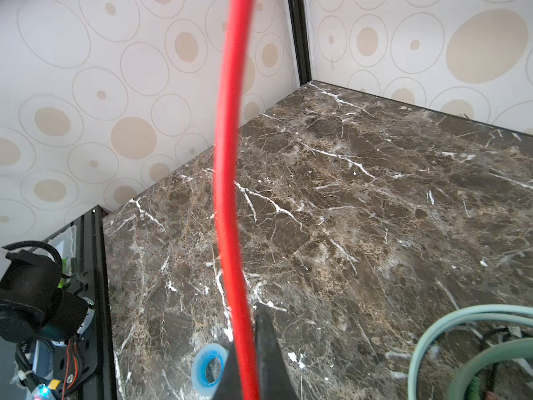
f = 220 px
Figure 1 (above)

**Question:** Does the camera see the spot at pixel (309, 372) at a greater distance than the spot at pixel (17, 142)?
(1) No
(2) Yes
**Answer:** 1

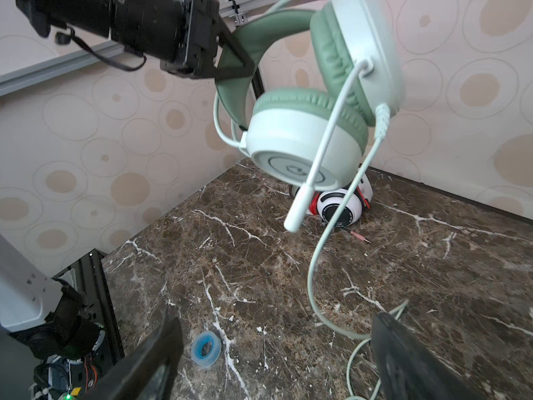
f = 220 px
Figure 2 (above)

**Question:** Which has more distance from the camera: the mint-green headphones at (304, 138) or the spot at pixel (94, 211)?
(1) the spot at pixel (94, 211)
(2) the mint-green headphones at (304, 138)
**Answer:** 1

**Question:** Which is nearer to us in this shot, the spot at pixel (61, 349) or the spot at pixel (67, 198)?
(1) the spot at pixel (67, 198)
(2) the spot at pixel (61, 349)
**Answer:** 2

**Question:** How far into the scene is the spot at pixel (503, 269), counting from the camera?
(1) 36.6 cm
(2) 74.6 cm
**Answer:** 1

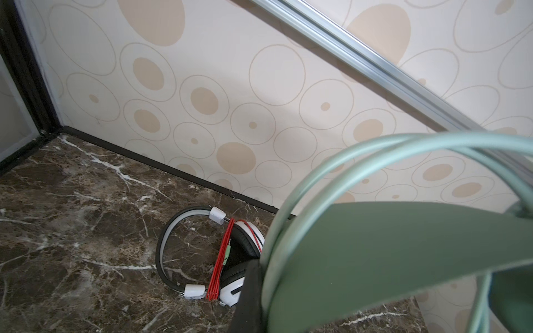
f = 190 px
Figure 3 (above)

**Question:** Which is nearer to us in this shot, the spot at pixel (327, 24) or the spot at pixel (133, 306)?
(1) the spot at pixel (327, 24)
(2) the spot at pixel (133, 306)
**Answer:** 1

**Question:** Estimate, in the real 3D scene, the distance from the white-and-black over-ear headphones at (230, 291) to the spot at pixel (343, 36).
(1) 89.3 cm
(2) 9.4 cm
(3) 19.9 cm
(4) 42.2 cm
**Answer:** 4

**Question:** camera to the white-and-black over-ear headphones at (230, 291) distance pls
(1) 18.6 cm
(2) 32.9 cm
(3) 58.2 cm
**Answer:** 2

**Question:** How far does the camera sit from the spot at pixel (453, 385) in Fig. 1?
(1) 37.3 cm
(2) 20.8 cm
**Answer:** 2

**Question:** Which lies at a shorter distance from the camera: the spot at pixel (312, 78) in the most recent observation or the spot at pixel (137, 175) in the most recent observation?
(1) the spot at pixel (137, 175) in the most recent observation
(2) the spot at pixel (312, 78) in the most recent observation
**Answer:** 2

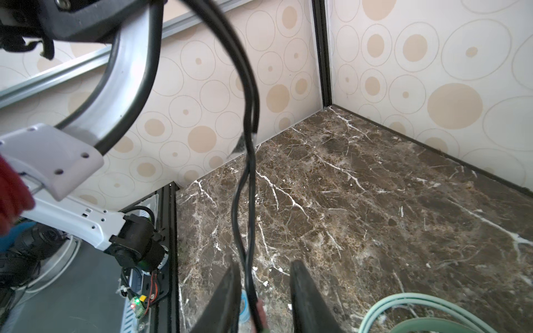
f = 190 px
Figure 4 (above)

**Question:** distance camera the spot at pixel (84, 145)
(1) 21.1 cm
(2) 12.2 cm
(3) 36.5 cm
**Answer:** 2

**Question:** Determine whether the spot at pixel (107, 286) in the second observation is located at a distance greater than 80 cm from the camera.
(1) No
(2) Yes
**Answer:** 1

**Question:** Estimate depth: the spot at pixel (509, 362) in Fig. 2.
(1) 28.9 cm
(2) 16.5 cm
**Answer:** 1

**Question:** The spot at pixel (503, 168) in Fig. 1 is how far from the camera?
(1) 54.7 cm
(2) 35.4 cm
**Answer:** 2

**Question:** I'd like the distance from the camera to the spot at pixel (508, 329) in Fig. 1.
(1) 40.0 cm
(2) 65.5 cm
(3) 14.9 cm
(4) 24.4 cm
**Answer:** 4

